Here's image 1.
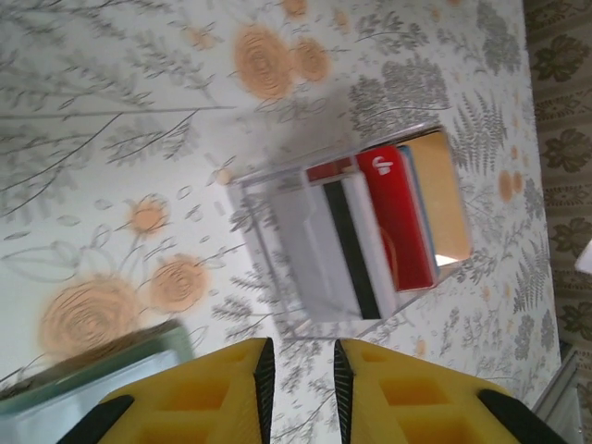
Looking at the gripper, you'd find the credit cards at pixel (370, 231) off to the right in this shot.
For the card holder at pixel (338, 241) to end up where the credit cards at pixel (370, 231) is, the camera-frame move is 0.017 m right, 0.005 m up and 0.006 m back.
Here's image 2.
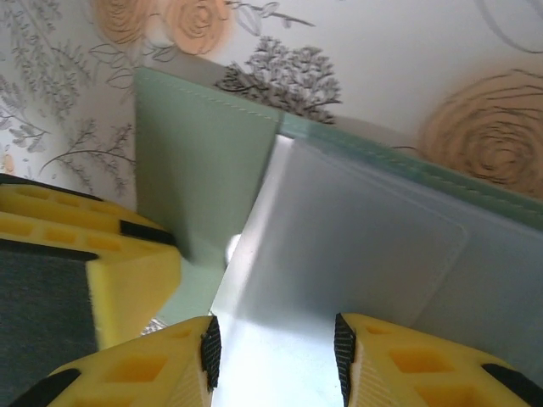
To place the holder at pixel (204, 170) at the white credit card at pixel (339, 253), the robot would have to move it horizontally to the right in the image.
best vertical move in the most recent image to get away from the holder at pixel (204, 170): down
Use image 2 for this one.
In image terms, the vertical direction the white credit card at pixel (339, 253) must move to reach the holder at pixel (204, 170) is up.
